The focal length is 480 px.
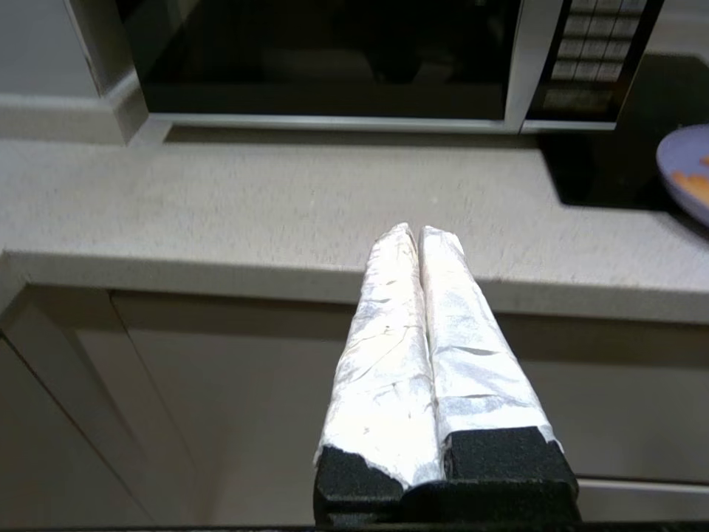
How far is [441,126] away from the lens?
1.610 feet

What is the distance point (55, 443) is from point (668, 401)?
24.96 inches

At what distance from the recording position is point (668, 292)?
360 mm

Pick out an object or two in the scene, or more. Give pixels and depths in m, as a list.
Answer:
- microwave (340, 67): 0.457 m

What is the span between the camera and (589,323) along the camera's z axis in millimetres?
398

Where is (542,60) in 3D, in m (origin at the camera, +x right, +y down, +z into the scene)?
(0.174, -0.190, 0.439)

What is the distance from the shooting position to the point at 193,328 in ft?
1.50

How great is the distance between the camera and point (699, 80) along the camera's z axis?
624 mm

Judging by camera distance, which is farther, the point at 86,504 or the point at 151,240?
the point at 86,504

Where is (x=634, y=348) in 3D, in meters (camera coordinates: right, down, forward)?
(0.248, 0.073, 0.413)

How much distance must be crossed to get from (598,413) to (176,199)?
46.6cm

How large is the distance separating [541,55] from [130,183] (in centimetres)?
39.9

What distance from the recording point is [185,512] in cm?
77.1

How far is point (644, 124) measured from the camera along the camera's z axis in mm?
534

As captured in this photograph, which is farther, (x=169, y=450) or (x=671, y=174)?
(x=169, y=450)

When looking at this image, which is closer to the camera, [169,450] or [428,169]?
[428,169]

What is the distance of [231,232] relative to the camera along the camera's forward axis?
405 mm

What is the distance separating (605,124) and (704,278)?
0.19 m
